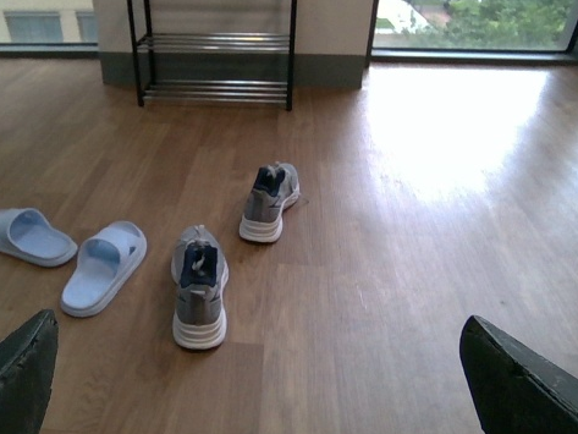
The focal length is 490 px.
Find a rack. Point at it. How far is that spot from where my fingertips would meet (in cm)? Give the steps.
Where the fingertips would meet: at (258, 327), depth ≈ 10.0 cm
Rack: at (281, 89), depth ≈ 175.8 cm
Forward = object depth - fingertip depth = 175.8 - 10.0 = 165.8 cm
Right of the fingertips ≈ 21.4 cm
Down from the fingertips ≈ -48.7 cm
Straight-line distance = √(forward² + right² + down²) = √(165.8² + 21.4² + (-48.7)²) = 174.1 cm
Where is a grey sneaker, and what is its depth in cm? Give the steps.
Position in the image: (275, 188)
Opposite edges: (249, 194), (284, 208)
Size in pixels = √((284 - 249)² + (208 - 194)²) = 38 px
Physical size ≈ 7.8 cm
Distance from the camera = focal length · physical size / size in pixels = 490 · 7.8 / 38 = 100.6 cm
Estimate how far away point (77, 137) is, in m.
1.44
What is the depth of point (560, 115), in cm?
150.2
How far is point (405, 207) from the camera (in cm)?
108.5
